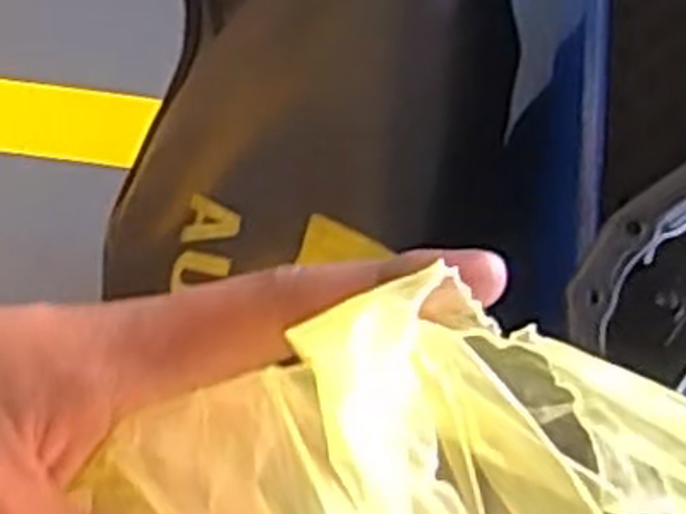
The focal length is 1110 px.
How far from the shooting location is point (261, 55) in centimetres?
58.4

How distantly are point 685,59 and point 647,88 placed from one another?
23mm

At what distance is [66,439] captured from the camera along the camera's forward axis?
0.791 feet

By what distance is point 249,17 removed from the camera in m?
0.58

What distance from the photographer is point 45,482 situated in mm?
242

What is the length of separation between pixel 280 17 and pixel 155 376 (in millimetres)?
361

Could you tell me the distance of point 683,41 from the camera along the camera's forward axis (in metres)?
0.49

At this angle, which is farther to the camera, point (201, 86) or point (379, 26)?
point (201, 86)

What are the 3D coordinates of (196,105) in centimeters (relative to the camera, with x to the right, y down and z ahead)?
(-8.2, -8.5, 61.0)

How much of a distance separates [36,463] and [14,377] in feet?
0.07

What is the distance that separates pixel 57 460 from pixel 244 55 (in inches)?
14.86

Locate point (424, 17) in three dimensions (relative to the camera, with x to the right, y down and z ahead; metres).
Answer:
(0.039, -0.114, 0.526)

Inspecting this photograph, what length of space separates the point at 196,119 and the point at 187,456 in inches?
15.03

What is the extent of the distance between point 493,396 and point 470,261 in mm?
29

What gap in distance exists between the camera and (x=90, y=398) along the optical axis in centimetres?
24.0

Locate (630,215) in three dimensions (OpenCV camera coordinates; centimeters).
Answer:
(10.9, -1.6, 43.1)

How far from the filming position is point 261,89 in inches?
23.26

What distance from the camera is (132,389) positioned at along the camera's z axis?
24.4 cm

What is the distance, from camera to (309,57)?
0.57 m
